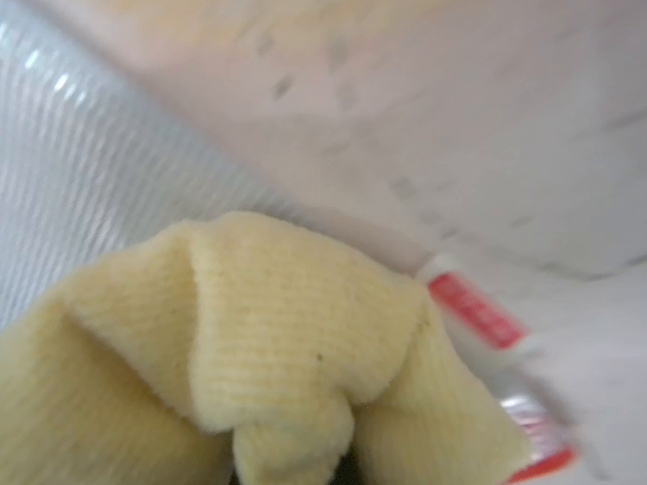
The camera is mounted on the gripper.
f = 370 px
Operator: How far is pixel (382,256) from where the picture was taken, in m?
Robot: 0.088 metres.
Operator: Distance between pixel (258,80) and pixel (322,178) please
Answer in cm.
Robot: 2.3 centimetres.
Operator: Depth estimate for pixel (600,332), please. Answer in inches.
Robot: 3.5 inches.
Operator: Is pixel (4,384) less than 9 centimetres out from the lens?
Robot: Yes.
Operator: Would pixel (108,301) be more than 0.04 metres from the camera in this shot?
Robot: Yes.
